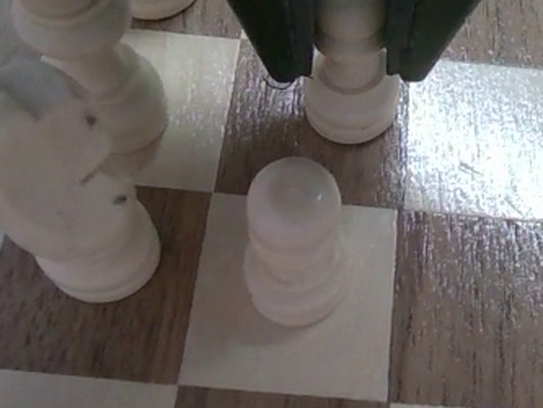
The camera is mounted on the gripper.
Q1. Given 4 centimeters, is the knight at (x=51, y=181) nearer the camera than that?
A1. No

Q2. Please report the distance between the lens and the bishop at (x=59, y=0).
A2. 8.2 centimeters

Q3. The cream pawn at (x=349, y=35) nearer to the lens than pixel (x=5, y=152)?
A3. No

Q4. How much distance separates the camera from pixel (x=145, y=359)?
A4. 9.2 centimeters

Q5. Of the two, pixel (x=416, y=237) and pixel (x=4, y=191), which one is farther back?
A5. Pixel (x=416, y=237)

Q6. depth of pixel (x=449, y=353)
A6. 8.9 centimeters

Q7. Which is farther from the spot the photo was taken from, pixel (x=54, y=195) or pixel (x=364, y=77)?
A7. Pixel (x=364, y=77)

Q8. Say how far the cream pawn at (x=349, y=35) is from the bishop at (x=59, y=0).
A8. 3.6 centimeters

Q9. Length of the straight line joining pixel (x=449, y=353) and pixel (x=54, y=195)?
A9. 5.6 centimeters

